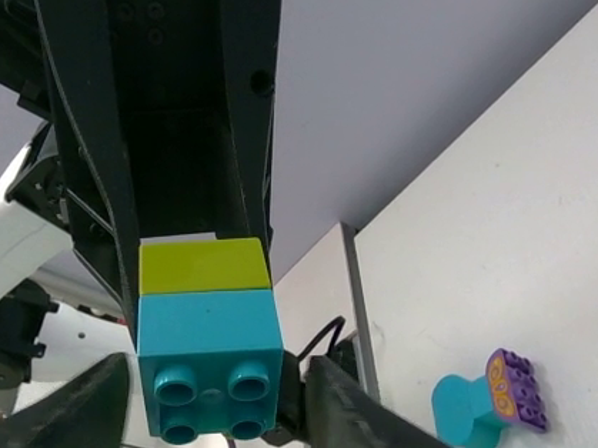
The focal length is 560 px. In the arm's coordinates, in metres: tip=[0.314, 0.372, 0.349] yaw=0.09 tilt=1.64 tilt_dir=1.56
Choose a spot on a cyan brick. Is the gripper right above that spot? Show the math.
Cyan brick: at (209, 361)
Spot straight below the gripper: right of the image
Offset right in the image ≈ 0.018 m, after correcting for the viewing angle (in raw pixels, the point is left of the landing spot)
Offset up in the image ≈ -0.019 m
Image right, in the arm's axes = (cos(yaw), sin(yaw)) = (cos(0.09), sin(0.09)) = (0.996, 0.090)
Image up, in the arm's axes = (-sin(yaw), cos(yaw)) = (-0.090, 0.996)
Move = offset right * image right + offset up * image up = 0.018 * (0.996, 0.090) + (-0.019) * (-0.090, 0.996) = (0.020, -0.017) m
New position = tip + move = (0.314, 0.372) + (0.020, -0.017) = (0.334, 0.355) m
Length of the move = sqrt(0.020^2 + (-0.017)^2) = 0.026 m
Lined up (within 0.02 m)? 0.026 >= 0.02, so no
